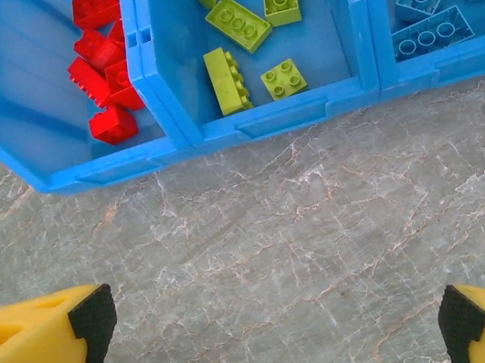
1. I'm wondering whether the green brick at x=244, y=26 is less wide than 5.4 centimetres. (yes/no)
yes
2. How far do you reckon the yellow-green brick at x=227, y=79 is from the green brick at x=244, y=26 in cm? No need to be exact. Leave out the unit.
7
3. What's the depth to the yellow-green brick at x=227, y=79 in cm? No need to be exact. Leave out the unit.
31
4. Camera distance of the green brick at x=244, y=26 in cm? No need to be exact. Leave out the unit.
34
